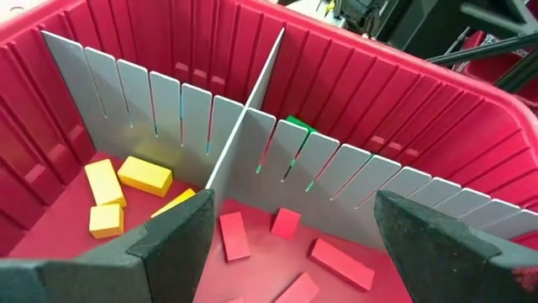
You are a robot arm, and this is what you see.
Measure the width of the misplaced red block at (288, 218) from the image. Use a full sentence.
A gripper closing on the misplaced red block at (288, 218) needs an opening of about 0.032 m.
dist the misplaced red block at (288, 218) to the grey divider at (467, 200)? Use a full sentence.
A string stretched from the misplaced red block at (288, 218) to the grey divider at (467, 200) would measure 0.210 m.
In this image, which is closer: the misplaced red block at (288, 218) or the grey divider at (467, 200)? Use a full sentence.
Between the misplaced red block at (288, 218) and the grey divider at (467, 200), the one more in the foreground is the grey divider.
